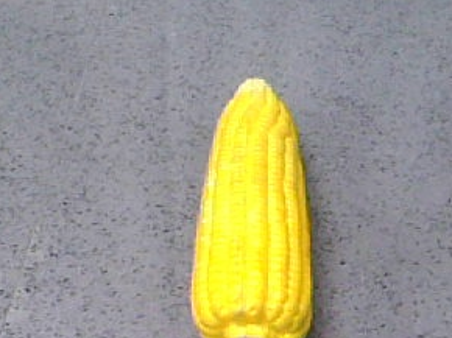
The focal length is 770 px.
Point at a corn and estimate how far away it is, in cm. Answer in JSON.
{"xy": [251, 281], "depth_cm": 30.7}
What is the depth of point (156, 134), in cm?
44.1
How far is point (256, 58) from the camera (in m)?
0.491
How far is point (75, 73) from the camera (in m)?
0.481
